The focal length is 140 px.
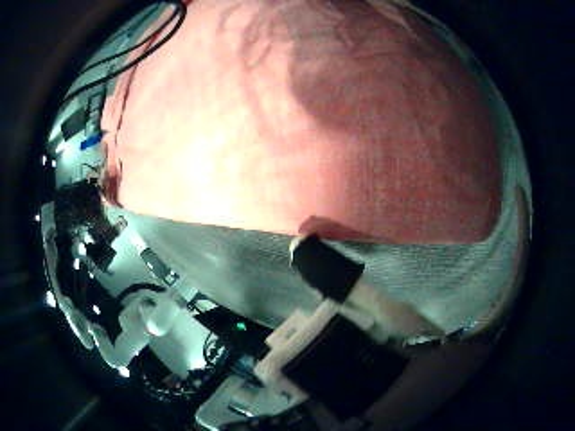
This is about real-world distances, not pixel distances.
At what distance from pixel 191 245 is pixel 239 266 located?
0.081 metres

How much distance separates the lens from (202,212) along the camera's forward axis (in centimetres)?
9.2

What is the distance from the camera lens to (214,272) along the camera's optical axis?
0.165 m

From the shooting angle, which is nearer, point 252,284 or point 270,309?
point 252,284

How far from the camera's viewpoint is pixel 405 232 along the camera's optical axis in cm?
4.8

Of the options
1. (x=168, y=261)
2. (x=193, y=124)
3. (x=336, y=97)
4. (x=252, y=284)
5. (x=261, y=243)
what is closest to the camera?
(x=336, y=97)

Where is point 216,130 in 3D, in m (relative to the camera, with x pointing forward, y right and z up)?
(0.056, -0.033, 0.040)

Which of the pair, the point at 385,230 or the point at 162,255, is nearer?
the point at 385,230

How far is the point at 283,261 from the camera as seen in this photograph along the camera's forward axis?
9.7 centimetres

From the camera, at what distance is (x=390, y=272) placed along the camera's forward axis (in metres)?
0.067

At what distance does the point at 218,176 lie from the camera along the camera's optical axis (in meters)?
0.068

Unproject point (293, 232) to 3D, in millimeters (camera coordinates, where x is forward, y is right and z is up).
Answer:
(69, 6, -10)

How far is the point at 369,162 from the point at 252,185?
0.051 meters

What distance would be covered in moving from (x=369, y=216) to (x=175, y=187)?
132 millimetres

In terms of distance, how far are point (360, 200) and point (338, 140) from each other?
24 mm

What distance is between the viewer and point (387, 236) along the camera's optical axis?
0.052m

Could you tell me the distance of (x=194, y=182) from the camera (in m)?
0.078

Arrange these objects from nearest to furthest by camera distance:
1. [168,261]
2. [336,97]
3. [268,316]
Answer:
[336,97], [268,316], [168,261]

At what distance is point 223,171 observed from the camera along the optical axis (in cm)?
6.5

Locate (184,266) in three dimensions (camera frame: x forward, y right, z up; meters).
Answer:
(0.233, -0.207, -0.115)

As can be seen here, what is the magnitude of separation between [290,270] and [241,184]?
73 millimetres

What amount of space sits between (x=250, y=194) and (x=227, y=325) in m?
0.626

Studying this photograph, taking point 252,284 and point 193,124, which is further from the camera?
point 252,284
